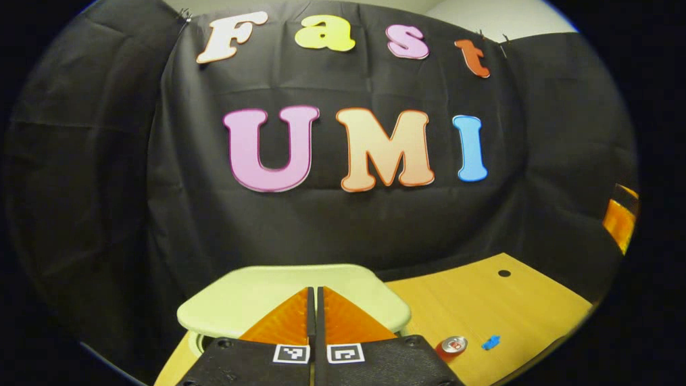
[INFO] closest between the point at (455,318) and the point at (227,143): the point at (455,318)
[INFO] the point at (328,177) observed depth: 66 centimetres
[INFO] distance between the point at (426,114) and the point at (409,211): 40 centimetres
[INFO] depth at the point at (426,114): 68 centimetres
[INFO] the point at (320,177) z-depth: 65 centimetres
